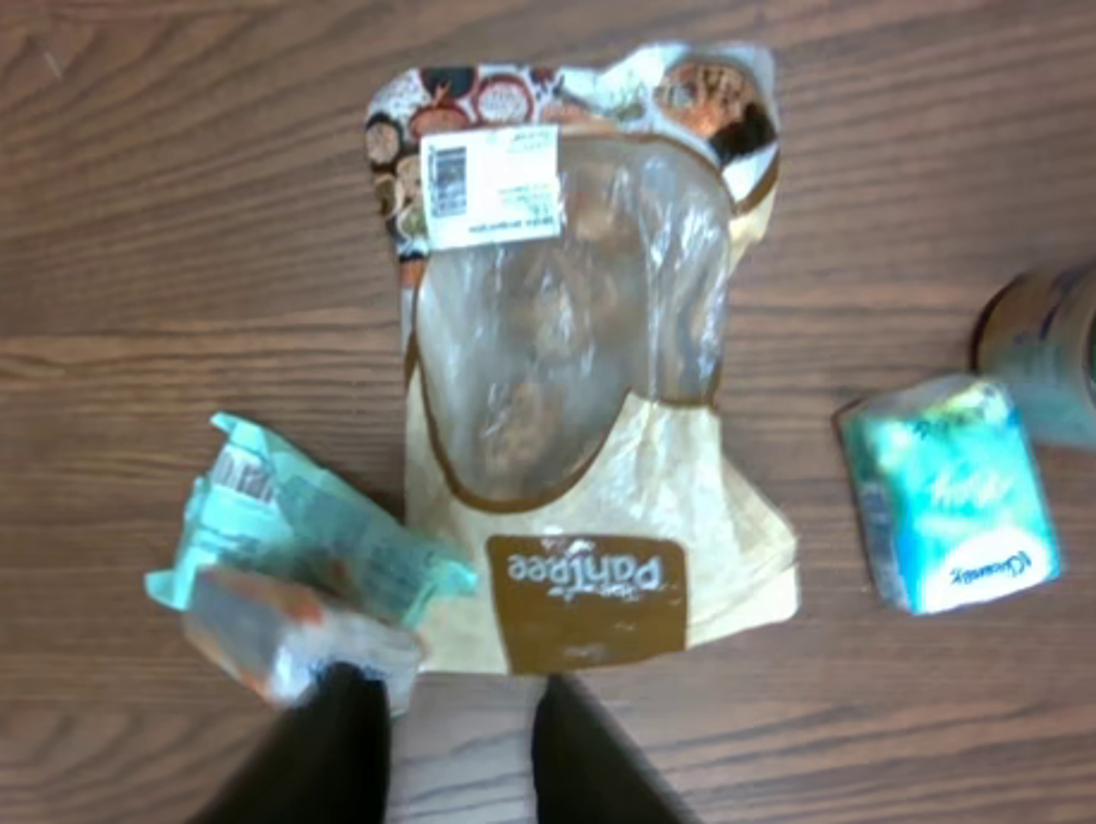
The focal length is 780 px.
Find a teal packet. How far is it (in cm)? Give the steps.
Pixel: (960, 540)
Edge pixels: (916, 387), (977, 601)
Span in the image = √((977 − 916)² + (601 − 387)²) = 223 px
Actual span ≈ 7.8 cm
Distance = focal length × actual span ÷ span in the image = 780 × 7.8 ÷ 223 = 27.3 cm
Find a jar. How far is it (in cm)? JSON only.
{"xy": [1094, 336], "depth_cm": 22.8}
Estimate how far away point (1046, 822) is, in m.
0.299
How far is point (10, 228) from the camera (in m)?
0.318
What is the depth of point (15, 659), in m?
0.331
